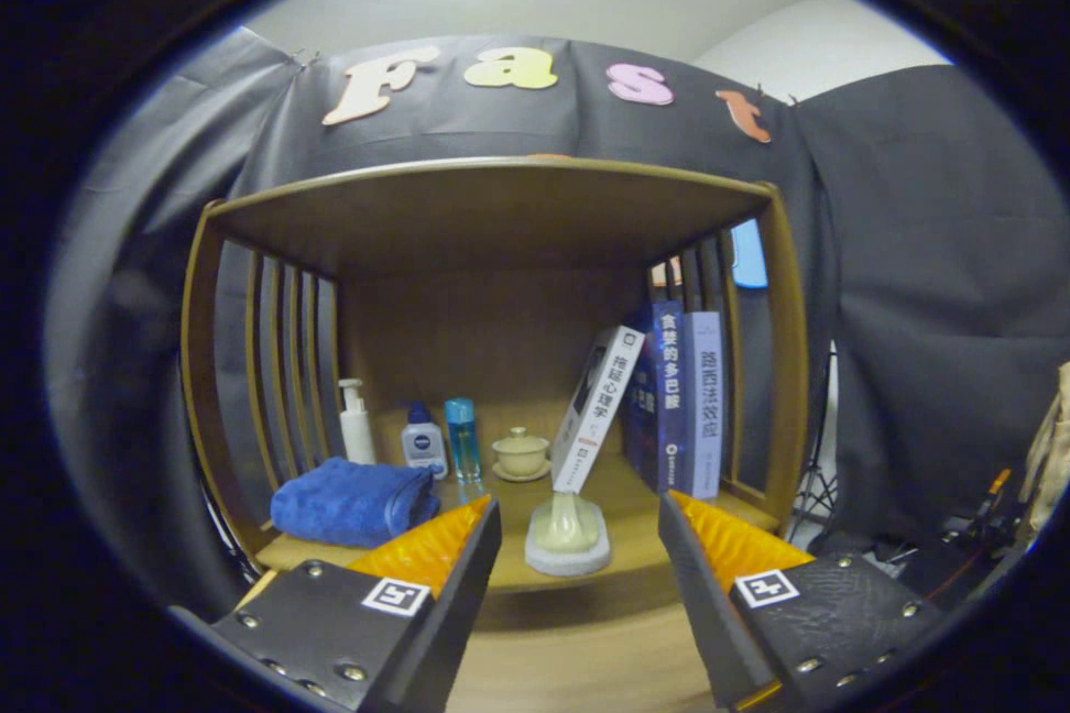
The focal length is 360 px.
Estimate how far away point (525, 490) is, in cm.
44.7
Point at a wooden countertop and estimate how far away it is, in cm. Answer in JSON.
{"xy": [639, 492], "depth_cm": 42.2}
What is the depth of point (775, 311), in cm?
31.1
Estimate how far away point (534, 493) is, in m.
0.434
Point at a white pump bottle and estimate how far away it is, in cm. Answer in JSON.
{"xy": [355, 421], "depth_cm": 43.0}
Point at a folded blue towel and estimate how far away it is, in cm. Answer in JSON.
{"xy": [351, 503], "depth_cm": 27.1}
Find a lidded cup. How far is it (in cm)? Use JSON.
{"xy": [521, 452], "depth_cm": 45.7}
